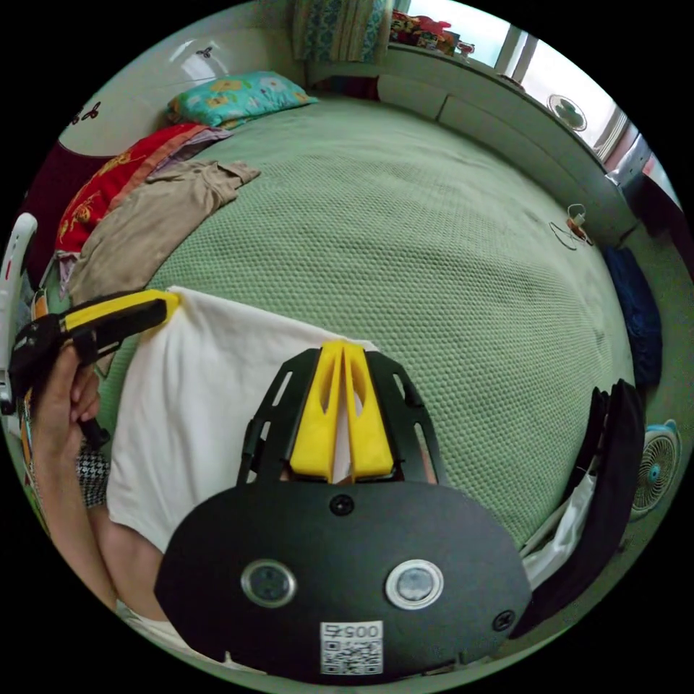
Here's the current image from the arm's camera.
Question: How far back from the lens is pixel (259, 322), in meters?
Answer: Its depth is about 0.204 m.

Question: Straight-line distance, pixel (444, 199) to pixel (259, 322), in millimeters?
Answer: My estimate is 405 mm.

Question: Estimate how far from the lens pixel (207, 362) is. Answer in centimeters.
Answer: Somewhere near 18.8 cm.

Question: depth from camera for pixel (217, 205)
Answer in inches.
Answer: I'd say 9.2 in.

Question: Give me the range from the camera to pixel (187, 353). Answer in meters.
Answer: About 0.187 m.

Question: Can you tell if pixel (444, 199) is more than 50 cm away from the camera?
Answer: No

